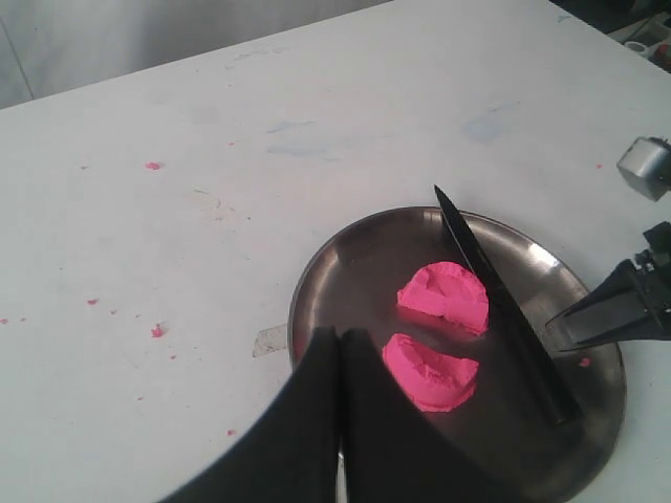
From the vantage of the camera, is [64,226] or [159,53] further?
[159,53]

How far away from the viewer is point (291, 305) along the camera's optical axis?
431mm

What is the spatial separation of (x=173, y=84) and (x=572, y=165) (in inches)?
18.98

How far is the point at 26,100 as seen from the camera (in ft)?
2.238

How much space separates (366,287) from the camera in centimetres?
45.1

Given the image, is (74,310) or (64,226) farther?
(64,226)

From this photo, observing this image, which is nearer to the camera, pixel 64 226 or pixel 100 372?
pixel 100 372

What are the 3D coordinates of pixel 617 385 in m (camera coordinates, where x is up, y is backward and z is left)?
(-0.118, -0.391, -0.212)

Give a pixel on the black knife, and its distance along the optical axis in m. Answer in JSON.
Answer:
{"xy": [503, 304], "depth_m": 0.419}

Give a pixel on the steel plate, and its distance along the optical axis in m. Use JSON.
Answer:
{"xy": [346, 272], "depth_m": 0.460}

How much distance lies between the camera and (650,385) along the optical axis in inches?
16.06

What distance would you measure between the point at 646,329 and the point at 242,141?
42.0 centimetres

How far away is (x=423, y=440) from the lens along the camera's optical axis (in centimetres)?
7.3

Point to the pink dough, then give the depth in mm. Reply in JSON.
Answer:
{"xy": [446, 294], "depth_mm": 426}

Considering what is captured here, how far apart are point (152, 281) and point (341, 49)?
0.442 meters

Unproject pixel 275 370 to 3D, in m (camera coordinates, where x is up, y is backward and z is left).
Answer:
(-0.109, -0.395, 0.045)

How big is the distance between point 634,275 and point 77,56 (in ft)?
2.216

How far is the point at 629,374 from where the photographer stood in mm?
413

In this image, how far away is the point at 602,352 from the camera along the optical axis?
16.10 inches

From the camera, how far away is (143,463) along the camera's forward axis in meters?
0.346
